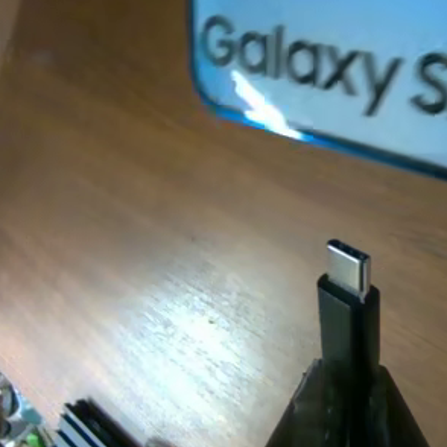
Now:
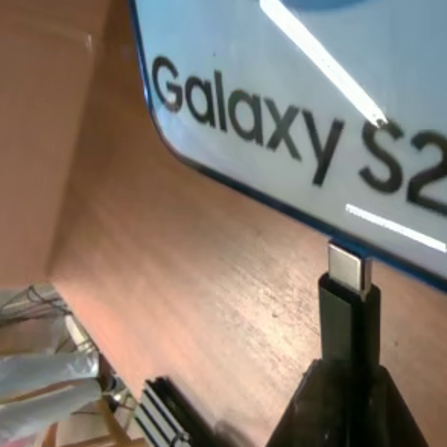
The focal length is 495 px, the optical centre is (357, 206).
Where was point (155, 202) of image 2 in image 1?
[74, 214]
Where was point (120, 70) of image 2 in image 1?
[32, 77]
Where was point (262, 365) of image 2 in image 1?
[198, 374]
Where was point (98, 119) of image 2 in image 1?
[4, 128]
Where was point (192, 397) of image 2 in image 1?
[118, 416]
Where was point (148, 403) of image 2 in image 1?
[68, 428]
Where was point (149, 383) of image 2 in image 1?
[69, 407]
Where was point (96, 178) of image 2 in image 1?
[2, 192]
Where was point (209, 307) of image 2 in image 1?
[137, 320]
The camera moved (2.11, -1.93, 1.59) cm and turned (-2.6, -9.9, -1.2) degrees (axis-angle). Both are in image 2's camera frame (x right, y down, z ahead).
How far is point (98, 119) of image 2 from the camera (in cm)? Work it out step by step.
Match in image 1: (4, 128)
Lens distortion: too large to triangulate
Depth by eye ≈ 71.3 cm
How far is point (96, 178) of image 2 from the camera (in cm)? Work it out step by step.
Match in image 1: (2, 192)
Lens distortion: too large to triangulate
Depth by eye ≈ 70.8 cm
